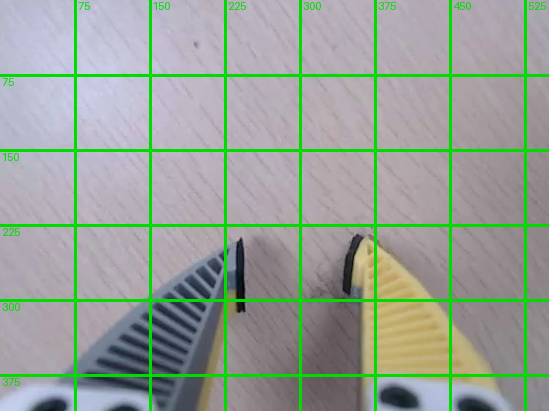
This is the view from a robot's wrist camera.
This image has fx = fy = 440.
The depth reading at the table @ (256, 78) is 0.118 m.
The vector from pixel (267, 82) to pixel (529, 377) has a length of 0.114 m.
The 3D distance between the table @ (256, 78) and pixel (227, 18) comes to 0.017 m.
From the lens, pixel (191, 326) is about 0.094 m away.
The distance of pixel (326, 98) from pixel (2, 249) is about 0.103 m.
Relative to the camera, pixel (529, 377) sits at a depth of 0.133 m.
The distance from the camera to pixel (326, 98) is 0.119 m.
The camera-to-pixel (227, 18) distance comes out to 0.115 m.
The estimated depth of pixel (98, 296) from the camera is 0.131 m.
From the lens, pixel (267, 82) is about 0.118 m away.
